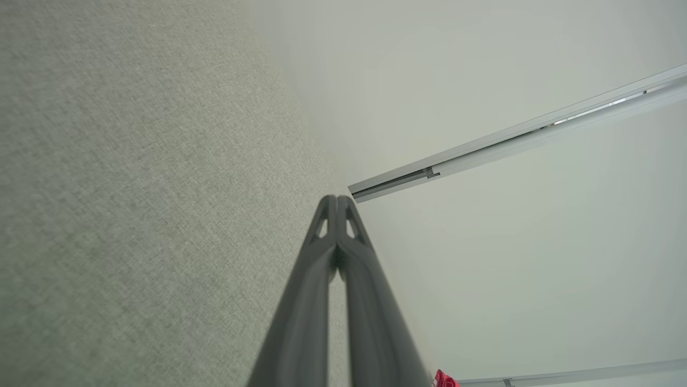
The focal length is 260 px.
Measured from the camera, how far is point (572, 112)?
596mm

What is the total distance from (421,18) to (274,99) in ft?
1.411

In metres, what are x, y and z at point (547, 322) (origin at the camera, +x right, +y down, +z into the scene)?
(0.734, 0.504, 0.907)

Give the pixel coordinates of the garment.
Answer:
(445,379)

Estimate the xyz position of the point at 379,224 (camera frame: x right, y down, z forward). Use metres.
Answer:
(0.120, 0.136, 0.856)

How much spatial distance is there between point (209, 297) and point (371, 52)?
0.606 meters

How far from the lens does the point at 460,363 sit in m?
1.113

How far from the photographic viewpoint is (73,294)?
0.108m

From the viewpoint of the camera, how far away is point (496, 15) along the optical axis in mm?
536

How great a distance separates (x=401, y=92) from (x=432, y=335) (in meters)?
0.960

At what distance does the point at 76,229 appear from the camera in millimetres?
116

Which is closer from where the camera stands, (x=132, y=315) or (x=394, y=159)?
(x=132, y=315)

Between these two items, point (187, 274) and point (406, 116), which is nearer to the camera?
point (187, 274)

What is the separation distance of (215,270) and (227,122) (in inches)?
4.95

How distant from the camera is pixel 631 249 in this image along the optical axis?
0.710 meters

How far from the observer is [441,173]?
733 millimetres

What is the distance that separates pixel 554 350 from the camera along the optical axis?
37.99 inches

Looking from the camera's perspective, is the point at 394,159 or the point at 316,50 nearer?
the point at 316,50
